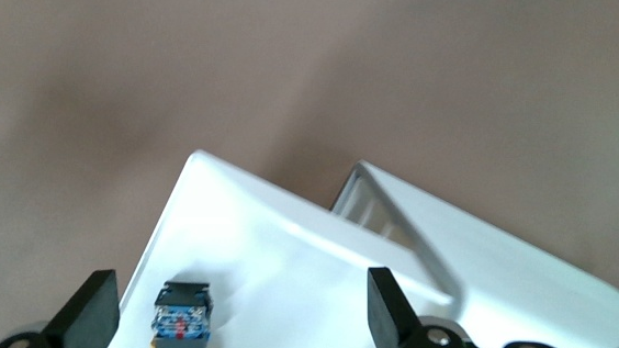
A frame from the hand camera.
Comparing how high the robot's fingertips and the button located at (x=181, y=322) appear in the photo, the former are higher.
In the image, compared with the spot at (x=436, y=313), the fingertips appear higher.
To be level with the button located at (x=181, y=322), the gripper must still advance 10.1 centimetres.
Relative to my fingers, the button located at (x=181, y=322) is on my left.
